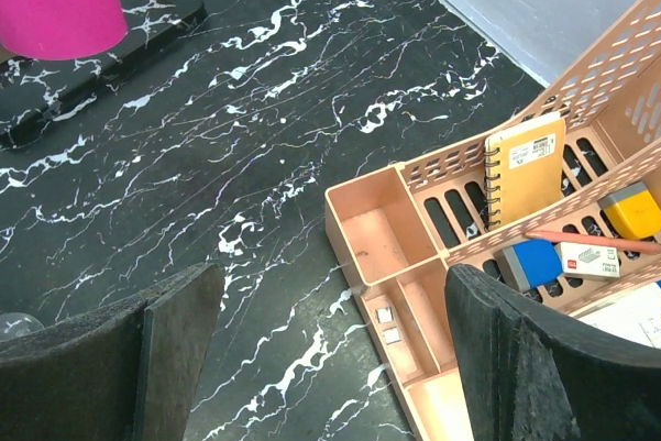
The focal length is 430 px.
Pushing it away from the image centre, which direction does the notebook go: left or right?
Right
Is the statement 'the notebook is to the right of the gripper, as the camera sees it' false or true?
True
